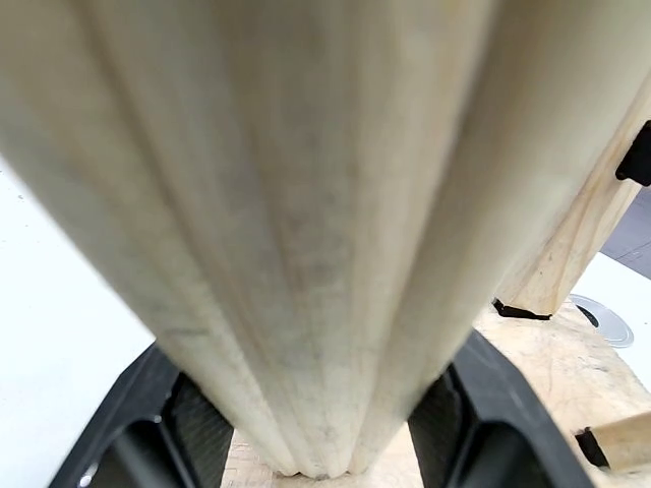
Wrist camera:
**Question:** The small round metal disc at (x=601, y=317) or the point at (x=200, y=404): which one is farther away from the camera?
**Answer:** That's the small round metal disc at (x=601, y=317).

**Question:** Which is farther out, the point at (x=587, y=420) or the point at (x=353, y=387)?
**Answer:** The point at (x=587, y=420) is the farther one.

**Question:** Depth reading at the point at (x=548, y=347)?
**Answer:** That's 6.9 in.

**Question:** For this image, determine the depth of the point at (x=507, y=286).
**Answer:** It's about 7.5 in away.

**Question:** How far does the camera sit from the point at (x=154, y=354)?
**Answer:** Roughly 2.5 in.

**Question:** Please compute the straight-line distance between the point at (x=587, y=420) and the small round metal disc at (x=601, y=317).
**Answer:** About 4.8 in apart.

